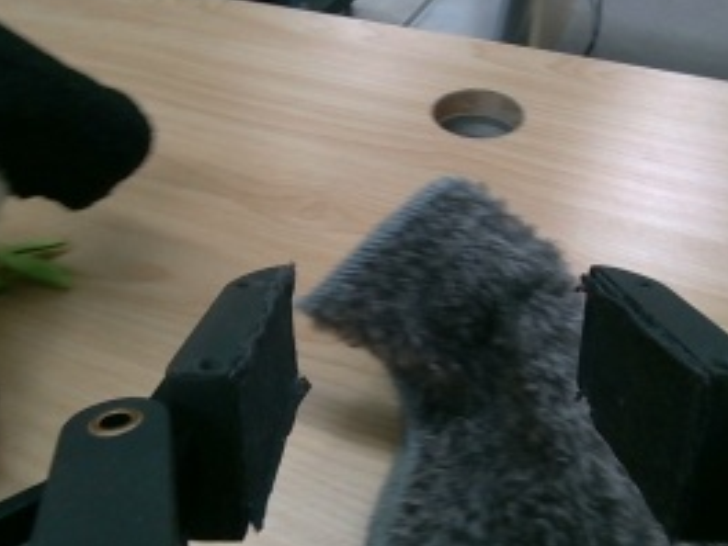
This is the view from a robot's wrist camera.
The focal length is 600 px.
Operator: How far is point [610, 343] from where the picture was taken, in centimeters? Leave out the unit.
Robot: 8.8
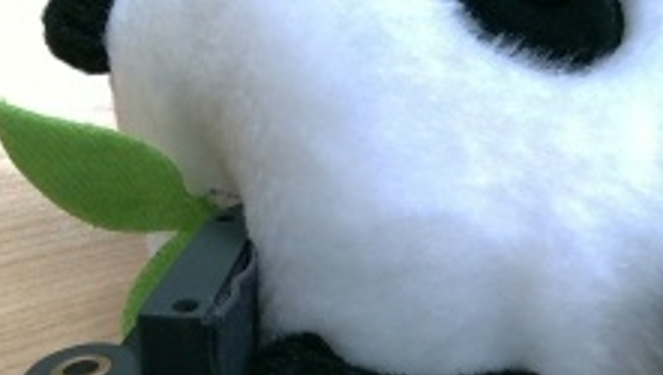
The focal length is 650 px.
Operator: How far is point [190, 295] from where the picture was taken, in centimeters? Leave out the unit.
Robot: 7.6
